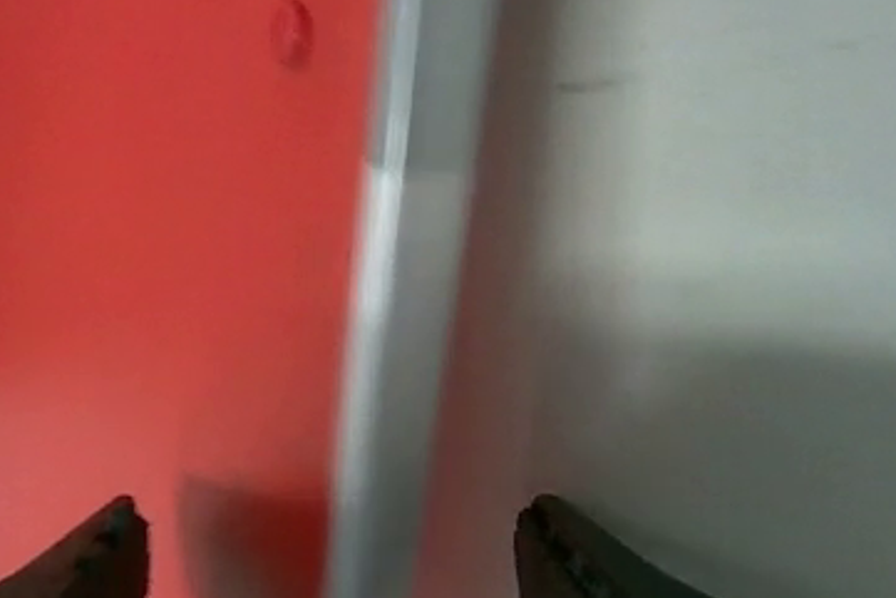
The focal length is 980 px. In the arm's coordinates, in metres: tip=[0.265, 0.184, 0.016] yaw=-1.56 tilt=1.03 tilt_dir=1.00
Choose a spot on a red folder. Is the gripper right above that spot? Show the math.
Red folder: pixel (162, 135)
Where the gripper would land: (451, 474)
Error right in the picture ≈ -0.067 m
Error up in the picture ≈ 0.050 m
Picture right, in the arm's axes = (cos(yaw), sin(yaw)) = (cos(-1.56), sin(-1.56)) = (0.011, -1.000)
Picture up, in the arm's axes = (-sin(yaw), cos(yaw)) = (1.000, 0.011)
Move = error right × picture right + error up × picture up = -0.067 × (0.011, -1.000) + 0.050 × (1.000, 0.011) = (0.049, 0.068) m
Goal = tip + move = (0.265, 0.184) + (0.049, 0.068) = (0.314, 0.252) m
Length of the move = √(0.049² + 0.068²) = 0.084 m
Lined up (within 0.02 m)? 0.084 ≥ 0.02, so no
